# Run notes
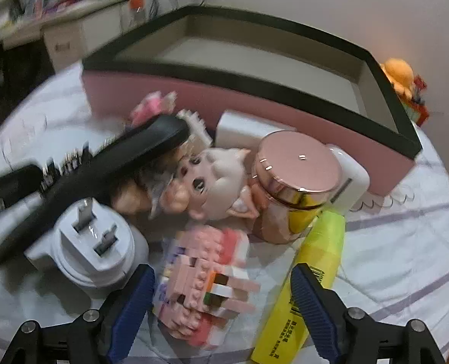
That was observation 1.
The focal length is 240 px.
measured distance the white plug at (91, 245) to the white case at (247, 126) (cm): 11
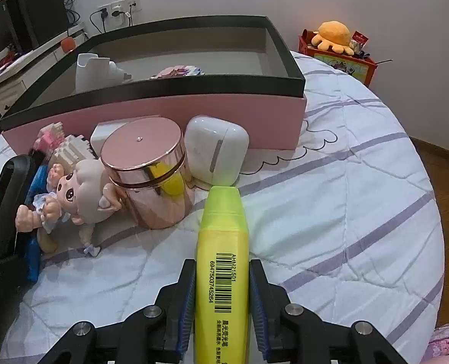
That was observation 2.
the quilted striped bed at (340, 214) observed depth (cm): 14
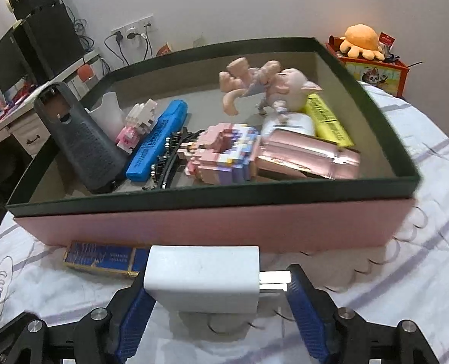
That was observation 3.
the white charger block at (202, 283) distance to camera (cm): 9
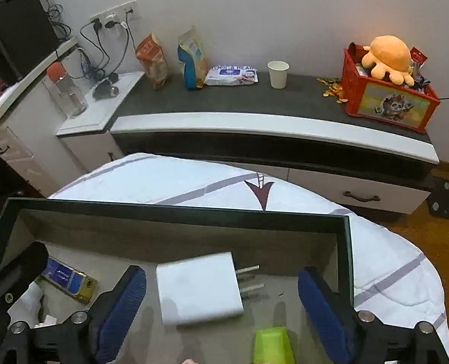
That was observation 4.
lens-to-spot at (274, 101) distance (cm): 75
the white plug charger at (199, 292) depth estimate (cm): 12
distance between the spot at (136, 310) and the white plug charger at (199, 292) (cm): 4
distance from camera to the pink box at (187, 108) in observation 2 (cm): 15
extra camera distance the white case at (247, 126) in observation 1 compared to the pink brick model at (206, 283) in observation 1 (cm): 7
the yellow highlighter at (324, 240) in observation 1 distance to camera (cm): 13
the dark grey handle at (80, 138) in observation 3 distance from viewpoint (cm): 19
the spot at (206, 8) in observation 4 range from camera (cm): 69
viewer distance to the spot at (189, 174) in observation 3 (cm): 17
